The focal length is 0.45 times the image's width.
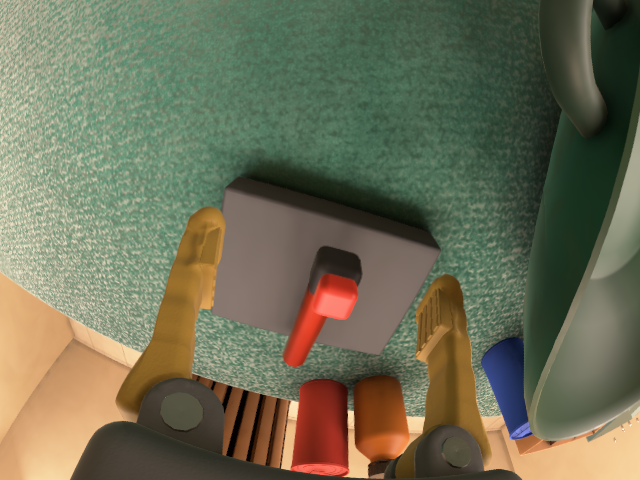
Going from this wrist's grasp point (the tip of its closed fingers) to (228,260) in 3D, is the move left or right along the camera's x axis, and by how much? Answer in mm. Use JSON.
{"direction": "left", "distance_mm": 73}

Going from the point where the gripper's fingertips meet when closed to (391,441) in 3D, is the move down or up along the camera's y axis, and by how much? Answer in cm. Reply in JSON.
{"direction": "down", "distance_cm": 18.9}

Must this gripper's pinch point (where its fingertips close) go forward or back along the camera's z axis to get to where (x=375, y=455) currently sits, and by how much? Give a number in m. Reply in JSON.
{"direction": "forward", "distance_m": 0.094}

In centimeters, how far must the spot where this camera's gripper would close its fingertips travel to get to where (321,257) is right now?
0.6

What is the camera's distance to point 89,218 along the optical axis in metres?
0.230

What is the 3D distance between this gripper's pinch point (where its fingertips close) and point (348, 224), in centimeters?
6.1

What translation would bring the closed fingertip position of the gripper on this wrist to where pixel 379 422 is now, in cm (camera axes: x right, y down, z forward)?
(5.7, 17.4, 11.3)

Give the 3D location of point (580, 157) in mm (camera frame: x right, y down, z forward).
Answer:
(97, -31, 73)

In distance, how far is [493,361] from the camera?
0.271m

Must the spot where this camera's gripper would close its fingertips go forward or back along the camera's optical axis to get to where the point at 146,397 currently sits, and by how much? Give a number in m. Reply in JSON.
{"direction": "back", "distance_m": 0.090}

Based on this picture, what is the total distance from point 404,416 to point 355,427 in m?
0.055

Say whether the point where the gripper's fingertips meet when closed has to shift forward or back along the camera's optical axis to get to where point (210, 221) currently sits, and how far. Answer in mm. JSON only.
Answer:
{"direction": "back", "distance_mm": 22}

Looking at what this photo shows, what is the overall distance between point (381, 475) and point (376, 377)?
0.116 m

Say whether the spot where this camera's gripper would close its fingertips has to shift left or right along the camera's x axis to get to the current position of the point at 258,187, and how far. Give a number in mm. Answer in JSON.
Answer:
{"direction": "left", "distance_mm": 47}

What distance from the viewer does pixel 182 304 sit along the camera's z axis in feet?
0.246

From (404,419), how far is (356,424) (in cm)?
5.2

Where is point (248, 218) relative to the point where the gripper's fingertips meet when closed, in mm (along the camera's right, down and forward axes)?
(-53, -27, 56)

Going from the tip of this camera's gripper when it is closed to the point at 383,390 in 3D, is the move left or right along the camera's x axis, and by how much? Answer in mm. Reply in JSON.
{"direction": "right", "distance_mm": 66}

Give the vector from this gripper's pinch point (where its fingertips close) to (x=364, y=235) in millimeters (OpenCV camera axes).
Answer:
(26, -16, 57)

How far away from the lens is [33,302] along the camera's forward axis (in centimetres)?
105.0
